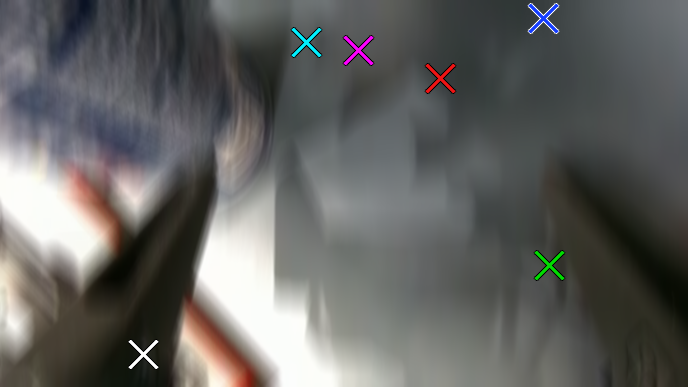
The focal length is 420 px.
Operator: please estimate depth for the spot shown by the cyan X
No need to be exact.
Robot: 201 mm
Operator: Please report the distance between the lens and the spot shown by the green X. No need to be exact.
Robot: 181 mm
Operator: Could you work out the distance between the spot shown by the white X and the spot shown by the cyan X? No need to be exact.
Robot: 161 mm
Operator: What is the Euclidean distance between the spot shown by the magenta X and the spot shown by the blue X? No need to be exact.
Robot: 85 mm
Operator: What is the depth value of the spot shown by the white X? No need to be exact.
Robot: 78 mm
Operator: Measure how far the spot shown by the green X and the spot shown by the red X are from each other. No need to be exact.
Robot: 97 mm
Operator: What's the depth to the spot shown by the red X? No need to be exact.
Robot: 192 mm
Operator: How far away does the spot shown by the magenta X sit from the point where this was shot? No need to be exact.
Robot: 200 mm
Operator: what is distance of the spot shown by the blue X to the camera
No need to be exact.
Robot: 184 mm
